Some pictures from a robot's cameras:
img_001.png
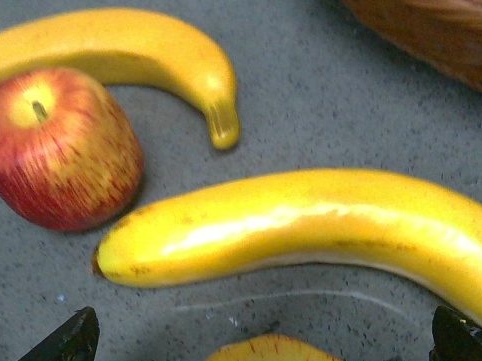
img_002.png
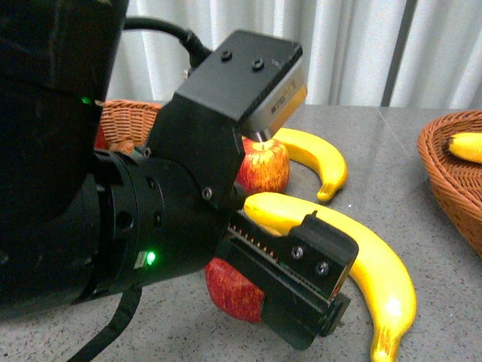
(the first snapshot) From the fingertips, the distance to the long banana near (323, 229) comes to 6.7 centimetres.
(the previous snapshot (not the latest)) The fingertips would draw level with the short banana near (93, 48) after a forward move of 16.9 centimetres.
